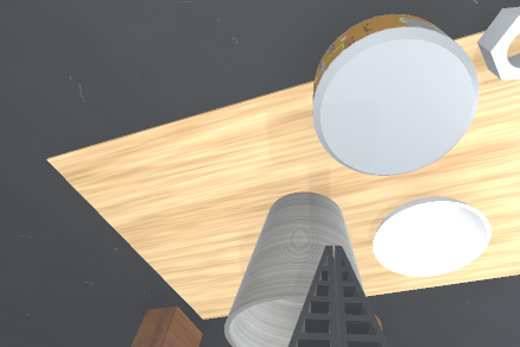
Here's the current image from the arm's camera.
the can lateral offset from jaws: 2.9 centimetres right
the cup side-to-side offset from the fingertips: 2.5 centimetres left
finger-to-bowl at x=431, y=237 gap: 14.4 centimetres
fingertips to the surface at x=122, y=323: 35.8 centimetres
